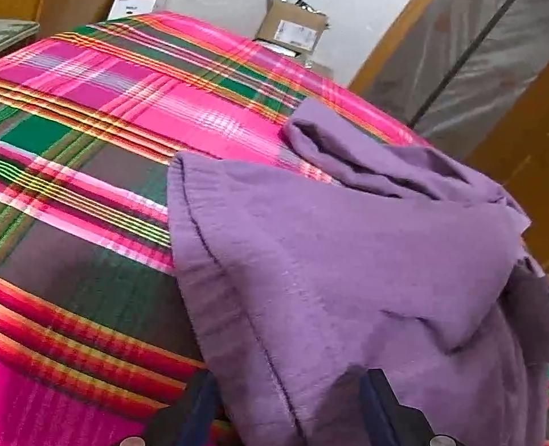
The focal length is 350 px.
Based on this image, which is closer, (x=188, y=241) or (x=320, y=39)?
(x=188, y=241)

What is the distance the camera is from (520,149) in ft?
4.347

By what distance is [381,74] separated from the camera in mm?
1495

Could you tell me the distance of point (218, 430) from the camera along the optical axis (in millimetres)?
110

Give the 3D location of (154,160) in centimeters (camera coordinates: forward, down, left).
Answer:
(20.5, -4.0, 7.3)

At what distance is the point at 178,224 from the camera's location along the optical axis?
167 mm

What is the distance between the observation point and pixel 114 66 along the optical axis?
0.276m

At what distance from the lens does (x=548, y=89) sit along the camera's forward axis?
4.117 ft

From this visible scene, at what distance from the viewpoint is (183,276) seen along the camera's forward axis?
5.69 inches

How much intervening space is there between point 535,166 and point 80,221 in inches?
63.22

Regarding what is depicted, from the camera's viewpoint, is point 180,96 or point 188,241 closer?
point 188,241

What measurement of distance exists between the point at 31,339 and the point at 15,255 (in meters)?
0.041

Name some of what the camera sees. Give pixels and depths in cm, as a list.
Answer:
- purple sweater [323, 281]: 14.4 cm

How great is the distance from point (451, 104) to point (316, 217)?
172.1 cm

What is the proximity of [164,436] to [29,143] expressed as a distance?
0.604 ft

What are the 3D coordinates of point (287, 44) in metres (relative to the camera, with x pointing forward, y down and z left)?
(1.071, -0.602, -0.034)

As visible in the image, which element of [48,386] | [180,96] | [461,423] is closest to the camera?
[48,386]

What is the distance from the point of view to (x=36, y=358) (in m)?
0.098
